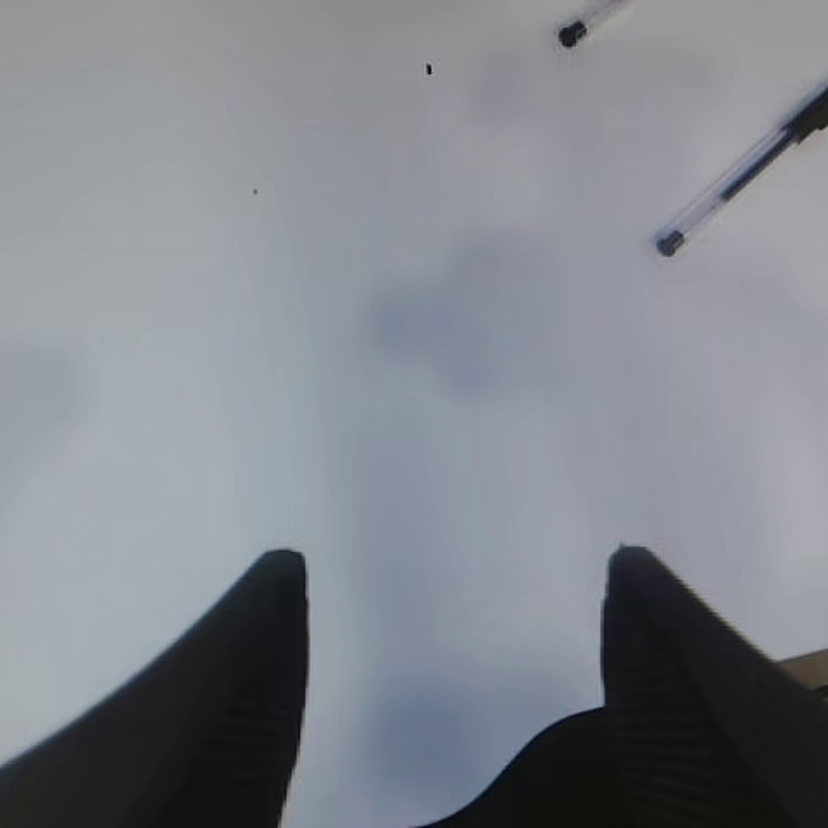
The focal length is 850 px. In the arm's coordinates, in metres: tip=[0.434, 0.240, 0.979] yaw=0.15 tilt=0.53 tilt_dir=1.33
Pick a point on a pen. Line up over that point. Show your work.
Pen: pixel (775, 149)
Spot straight below the gripper: (329, 531)
Gap right in the picture ≈ 0.194 m
Gap up in the picture ≈ 0.170 m
Picture right, in the arm's axes = (cos(yaw), sin(yaw)) = (cos(0.15), sin(0.15)) = (0.989, 0.149)
Picture up, in the arm's axes = (-sin(yaw), cos(yaw)) = (-0.149, 0.989)
Move = gap right × picture right + gap up × picture up = 0.194 × (0.989, 0.149) + 0.170 × (-0.149, 0.989) = (0.167, 0.197) m
New position = tip + move = (0.434, 0.240) + (0.167, 0.197) = (0.601, 0.437) m
Distance to move = √(0.167² + 0.197²) = 0.258 m
Lined up already (within 0.02 m)? 0.258 ≥ 0.02, so no
